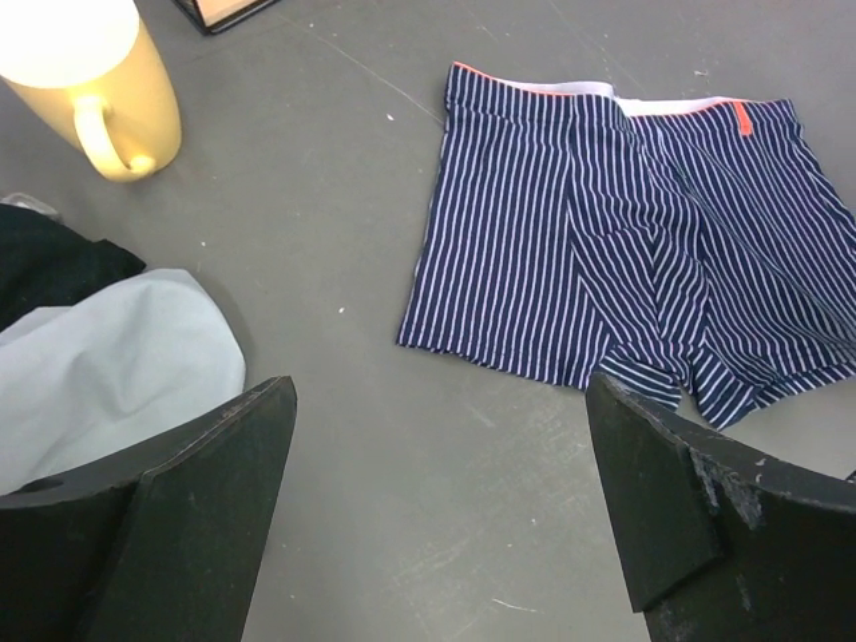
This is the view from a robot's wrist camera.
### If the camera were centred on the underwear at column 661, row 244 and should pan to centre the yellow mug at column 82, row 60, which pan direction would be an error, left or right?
Right

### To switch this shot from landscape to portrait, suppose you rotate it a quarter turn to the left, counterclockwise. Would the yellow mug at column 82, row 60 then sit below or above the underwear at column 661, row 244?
Below

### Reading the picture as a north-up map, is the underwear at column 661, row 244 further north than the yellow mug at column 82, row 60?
No

